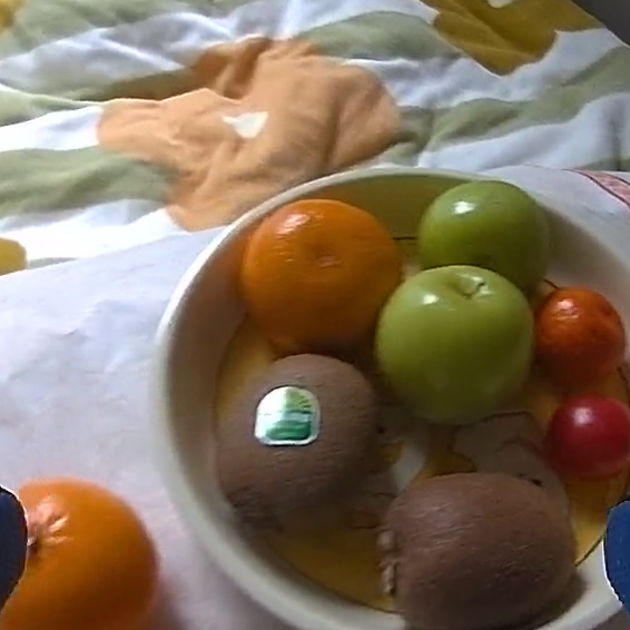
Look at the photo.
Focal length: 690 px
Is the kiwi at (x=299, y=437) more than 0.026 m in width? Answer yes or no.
yes

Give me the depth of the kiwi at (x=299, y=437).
about 0.200 m

